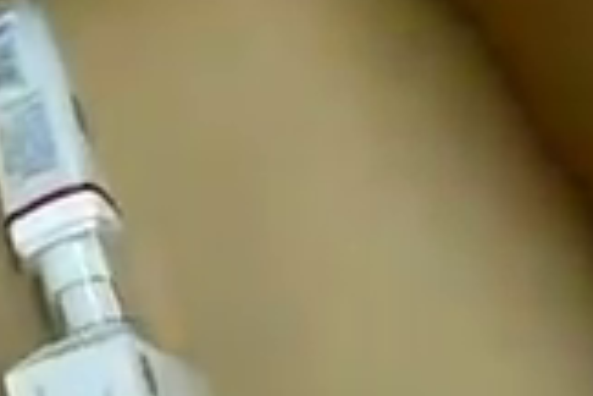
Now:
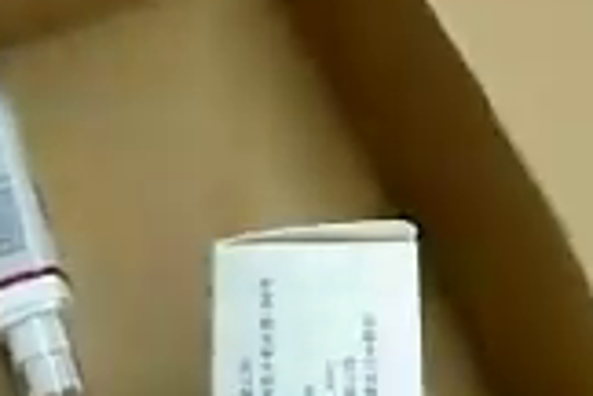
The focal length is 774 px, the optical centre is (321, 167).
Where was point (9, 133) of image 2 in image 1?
[43, 48]
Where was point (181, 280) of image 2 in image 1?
[257, 198]
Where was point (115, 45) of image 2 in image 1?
out of view
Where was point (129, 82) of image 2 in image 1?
out of view
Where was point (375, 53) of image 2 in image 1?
out of view
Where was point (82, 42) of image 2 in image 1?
out of view
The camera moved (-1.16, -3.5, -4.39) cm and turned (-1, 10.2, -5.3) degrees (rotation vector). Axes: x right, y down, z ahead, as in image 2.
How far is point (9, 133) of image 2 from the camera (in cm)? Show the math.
Same point in image 1: (43, 48)
Lens distortion: too large to triangulate
Estimated depth ≈ 24.2 cm
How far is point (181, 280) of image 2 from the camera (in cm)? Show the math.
Same point in image 1: (257, 198)
Lens distortion: small
With the camera's turn undone = (257, 198) rotated by (1, -10.2, 5.3) degrees = (113, 172)
Shift in y = 172 − 280 = -108 px
Pixels from centre = 172 − 167 = 5 px
Depth = (focal length × move down − pixels from centre × move ahead) / shift = (774 × (-3.5) − 5 × (-4.39)) / (-108) = (-2709 − (-21.95)) / (-108) = -2687.05 / (-108) = 24.9 cm
